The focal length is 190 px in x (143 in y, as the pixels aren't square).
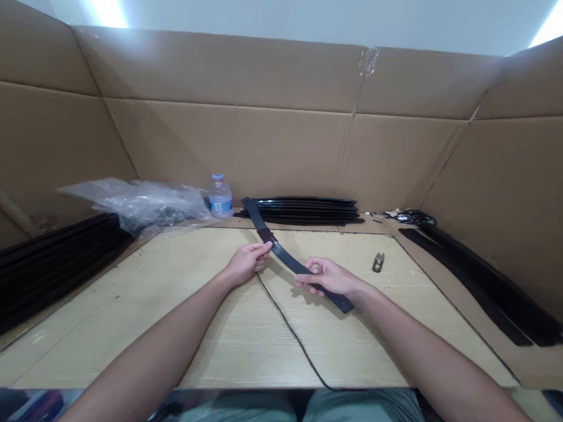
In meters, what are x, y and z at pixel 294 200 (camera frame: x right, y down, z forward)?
(0.048, -0.049, 0.656)

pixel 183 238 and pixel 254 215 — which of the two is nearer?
pixel 254 215

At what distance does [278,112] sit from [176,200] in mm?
447

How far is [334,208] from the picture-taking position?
664 millimetres

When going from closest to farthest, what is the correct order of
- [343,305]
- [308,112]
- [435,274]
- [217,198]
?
[343,305] < [435,274] < [308,112] < [217,198]

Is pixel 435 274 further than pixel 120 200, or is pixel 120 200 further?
pixel 120 200

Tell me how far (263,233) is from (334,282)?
0.203m

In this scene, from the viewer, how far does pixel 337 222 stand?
2.146ft

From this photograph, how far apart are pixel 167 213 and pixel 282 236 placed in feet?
1.202

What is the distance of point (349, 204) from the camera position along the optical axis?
0.679m

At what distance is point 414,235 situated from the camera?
0.576 metres

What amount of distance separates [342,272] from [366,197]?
50.1 centimetres

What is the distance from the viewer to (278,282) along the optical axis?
1.337 ft

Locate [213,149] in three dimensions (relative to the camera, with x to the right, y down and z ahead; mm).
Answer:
(-223, -271, 641)

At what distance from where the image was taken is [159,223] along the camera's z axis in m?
0.608

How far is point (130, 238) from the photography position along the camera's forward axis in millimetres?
544

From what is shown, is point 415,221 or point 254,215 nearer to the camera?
point 254,215

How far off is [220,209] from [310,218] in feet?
1.023

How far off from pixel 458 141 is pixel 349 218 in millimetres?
471

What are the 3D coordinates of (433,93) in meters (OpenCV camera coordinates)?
(0.420, -0.432, 0.477)

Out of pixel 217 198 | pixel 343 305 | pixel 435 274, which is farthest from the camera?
pixel 217 198

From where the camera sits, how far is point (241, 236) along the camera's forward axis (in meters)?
0.568

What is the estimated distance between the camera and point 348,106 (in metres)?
0.515
